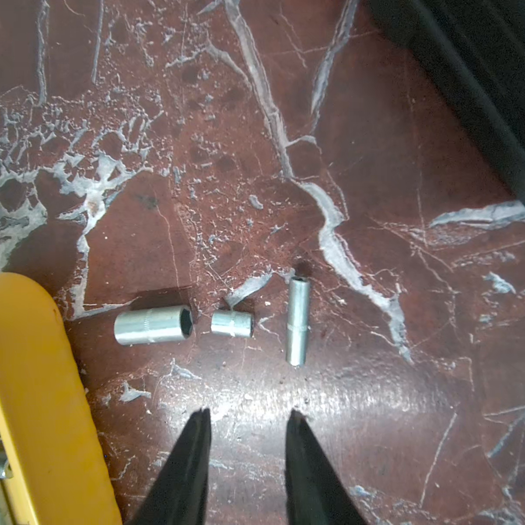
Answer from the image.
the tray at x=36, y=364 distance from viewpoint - 178 millimeters
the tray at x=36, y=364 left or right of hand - left
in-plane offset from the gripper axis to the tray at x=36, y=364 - left 127 millimeters, down 45 millimeters
